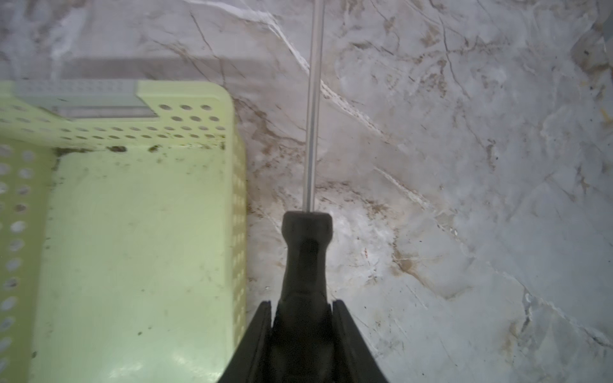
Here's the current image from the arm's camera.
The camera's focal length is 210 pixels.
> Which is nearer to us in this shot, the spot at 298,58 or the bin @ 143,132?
The bin @ 143,132 is the nearer one.
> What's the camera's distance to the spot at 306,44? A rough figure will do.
It's roughly 243 millimetres from the lens.
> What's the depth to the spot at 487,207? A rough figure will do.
I'd say 231 millimetres.
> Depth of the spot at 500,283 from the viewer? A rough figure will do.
Roughly 222 millimetres from the viewpoint.
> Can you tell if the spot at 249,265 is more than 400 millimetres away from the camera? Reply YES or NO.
NO
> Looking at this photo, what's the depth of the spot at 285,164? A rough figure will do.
Somewhere near 226 millimetres.
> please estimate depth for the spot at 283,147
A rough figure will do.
I'd estimate 228 millimetres.
